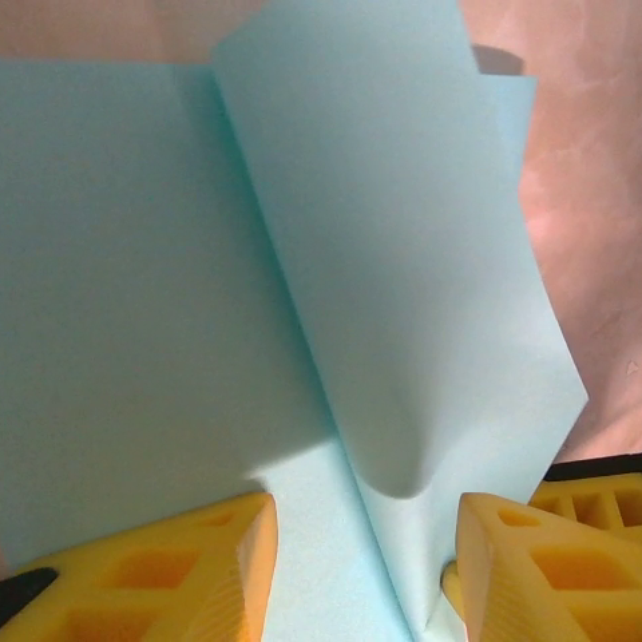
* **wrist-cam vertical offset from the tool axis to the paper sheet seen at <384, 153>:** Up by 2.4 inches.
* **the paper sheet seen at <384, 153> forward separation from the fingertips along the gripper's axis:** 0.5 inches.
* **TCP lateral offset to the paper sheet seen at <384, 153>:** Right by 0.1 inches.
